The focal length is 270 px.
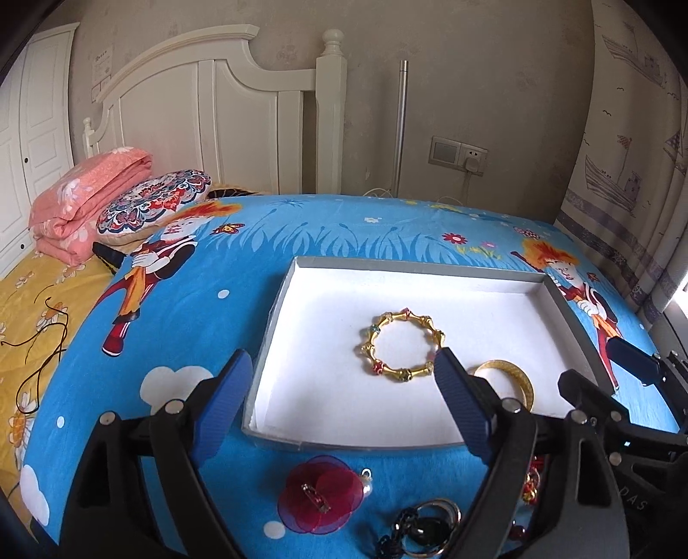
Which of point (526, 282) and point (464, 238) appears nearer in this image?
point (526, 282)

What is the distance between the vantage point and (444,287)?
26.1cm

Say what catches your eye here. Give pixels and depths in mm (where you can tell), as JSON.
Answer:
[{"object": "tray", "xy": [344, 413], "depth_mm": 165}, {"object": "flower brooch", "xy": [318, 494], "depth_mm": 105}, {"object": "beaded bracelet", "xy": [402, 346]}]

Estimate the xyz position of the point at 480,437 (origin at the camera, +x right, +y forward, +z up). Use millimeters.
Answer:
(43, 64, -48)

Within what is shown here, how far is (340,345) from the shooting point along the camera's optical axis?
0.684 ft

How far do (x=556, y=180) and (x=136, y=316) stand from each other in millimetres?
1074

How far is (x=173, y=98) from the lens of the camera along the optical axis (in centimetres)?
66.7

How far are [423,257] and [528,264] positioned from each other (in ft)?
0.58

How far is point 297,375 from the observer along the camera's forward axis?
0.19 m

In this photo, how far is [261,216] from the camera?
1.258 ft

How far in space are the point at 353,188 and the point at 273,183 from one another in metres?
0.27

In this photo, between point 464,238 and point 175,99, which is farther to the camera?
point 175,99

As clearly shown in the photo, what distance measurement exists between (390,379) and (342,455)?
0.07 m

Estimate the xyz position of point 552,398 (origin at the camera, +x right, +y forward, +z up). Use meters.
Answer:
(0.182, 0.160, -0.100)

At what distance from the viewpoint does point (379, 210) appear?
42.4cm

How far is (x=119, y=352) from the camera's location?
0.18 m

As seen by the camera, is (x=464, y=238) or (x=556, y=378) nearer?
(x=556, y=378)

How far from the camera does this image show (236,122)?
710mm
